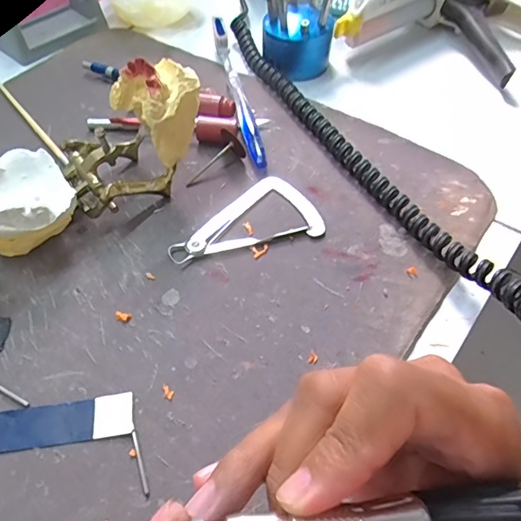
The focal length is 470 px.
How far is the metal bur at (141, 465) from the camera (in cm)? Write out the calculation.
Edges: (133, 430), (148, 499)
Physical size across the view ≈ 3.3 cm
Apparent size = √((148 - 133)² + (499 - 430)²) = 71 px
Distance from the camera = focal length · physical size / apparent size = 470 · 3.3 / 71 = 21.8 cm
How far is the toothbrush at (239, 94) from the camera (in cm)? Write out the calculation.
Edges: (212, 18), (263, 172)
Physical size across the view ≈ 13.1 cm
Apparent size = √((263 - 212)² + (172 - 18)²) = 162 px
Distance from the camera = focal length · physical size / apparent size = 470 · 13.1 / 162 = 38.0 cm
